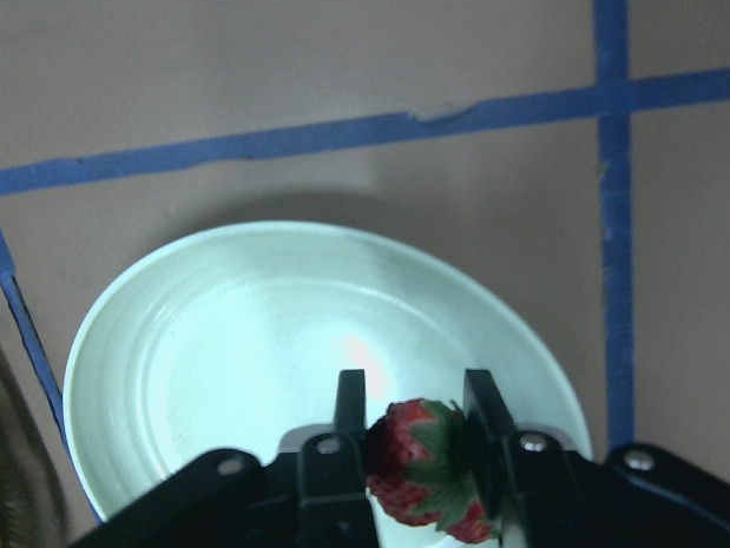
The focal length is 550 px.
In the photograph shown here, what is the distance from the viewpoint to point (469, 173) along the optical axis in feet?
0.60

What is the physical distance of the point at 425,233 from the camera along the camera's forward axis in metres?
0.19

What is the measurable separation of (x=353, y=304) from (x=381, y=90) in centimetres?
7.3

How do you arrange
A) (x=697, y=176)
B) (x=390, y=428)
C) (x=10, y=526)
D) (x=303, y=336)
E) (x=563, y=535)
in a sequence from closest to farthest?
(x=563, y=535) < (x=390, y=428) < (x=697, y=176) < (x=303, y=336) < (x=10, y=526)

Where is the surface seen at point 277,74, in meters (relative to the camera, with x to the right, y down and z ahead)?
(-0.029, -0.065, 0.181)

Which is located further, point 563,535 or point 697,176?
point 697,176

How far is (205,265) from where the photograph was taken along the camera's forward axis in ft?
0.64

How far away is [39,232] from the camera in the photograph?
0.22 metres

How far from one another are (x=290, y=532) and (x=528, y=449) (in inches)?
2.08

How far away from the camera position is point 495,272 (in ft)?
0.63

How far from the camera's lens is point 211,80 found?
18.6cm

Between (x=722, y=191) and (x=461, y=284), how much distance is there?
87mm

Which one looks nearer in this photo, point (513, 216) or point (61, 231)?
point (513, 216)

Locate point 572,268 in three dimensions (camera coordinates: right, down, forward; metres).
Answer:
(0.071, -0.002, 0.187)

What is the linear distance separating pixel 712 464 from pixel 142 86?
249 millimetres

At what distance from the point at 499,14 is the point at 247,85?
83mm

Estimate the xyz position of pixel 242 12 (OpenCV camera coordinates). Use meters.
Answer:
(-0.039, -0.084, 0.177)

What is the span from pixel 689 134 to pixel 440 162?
0.250ft

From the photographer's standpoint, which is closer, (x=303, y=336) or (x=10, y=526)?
(x=303, y=336)

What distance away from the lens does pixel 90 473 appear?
22.8 centimetres

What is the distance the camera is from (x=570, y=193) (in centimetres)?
17.9

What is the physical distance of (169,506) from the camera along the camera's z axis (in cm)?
9.5

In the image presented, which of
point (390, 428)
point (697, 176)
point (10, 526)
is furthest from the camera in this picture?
point (10, 526)
